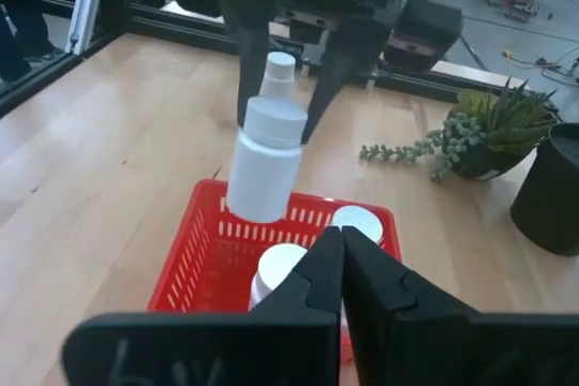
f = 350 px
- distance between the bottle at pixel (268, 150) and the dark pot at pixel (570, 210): 11.8 inches.
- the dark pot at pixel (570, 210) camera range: 12.7 inches.
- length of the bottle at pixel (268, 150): 3.1 inches.
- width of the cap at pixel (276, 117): 1.3 inches.
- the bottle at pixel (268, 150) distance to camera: 7.9 inches.
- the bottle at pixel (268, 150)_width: 1.6 inches.
